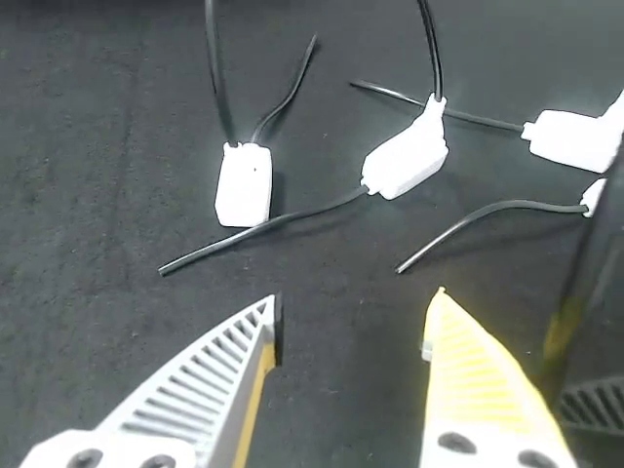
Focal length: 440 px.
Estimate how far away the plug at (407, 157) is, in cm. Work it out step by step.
Physical size ≈ 6.0 cm
Endpoints: (369, 194), (442, 124)
Size in the image = sqrt((442 - 369)^2 + (194 - 124)^2) = 101 px
Distance = focal length * physical size / size in the image = 440 * 6.0 / 101 = 26.1 cm
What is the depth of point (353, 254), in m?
0.26
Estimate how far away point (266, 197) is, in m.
0.26
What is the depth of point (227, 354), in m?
0.10
